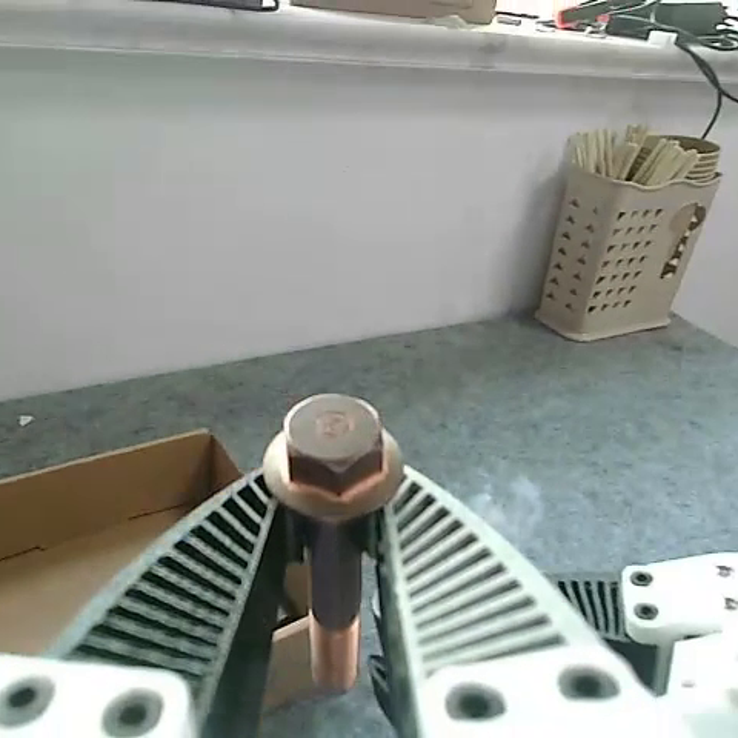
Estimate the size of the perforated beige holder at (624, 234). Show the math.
True size ≈ 15.5 cm
Opposite edges: (607, 336), (641, 186)
Size in the image = sqrt((641 - 607)^2 + (336 - 186)^2) = 154 px
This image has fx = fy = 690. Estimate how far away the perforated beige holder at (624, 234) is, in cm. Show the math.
Distance = focal length * true size / size in the image = 690 * 15.5 / 154 = 69.4 cm
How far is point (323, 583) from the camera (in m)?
0.125
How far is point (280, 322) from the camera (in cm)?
58.9
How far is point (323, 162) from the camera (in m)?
0.535
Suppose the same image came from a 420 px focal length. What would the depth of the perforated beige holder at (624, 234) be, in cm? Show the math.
Distance = focal length * true size / size in the image = 420 * 15.5 / 154 = 42.3 cm
